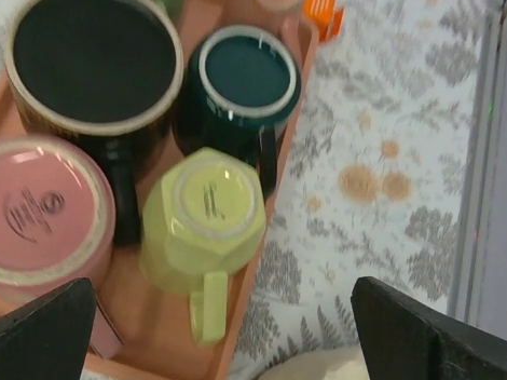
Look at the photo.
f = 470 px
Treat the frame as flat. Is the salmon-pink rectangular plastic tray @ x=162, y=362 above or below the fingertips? below
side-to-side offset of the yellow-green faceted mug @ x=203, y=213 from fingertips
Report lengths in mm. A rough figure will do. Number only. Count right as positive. -12
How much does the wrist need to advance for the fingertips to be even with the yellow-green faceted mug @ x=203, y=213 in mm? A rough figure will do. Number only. 92
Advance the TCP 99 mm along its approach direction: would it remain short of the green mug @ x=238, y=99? yes
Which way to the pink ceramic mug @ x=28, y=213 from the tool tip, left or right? left
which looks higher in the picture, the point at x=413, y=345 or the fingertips the fingertips
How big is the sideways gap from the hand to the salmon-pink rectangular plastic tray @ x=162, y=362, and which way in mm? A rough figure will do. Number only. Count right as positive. -46
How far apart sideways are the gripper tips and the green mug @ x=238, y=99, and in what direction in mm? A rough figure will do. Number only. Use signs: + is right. 10
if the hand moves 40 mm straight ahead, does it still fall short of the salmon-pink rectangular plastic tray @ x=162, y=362 yes
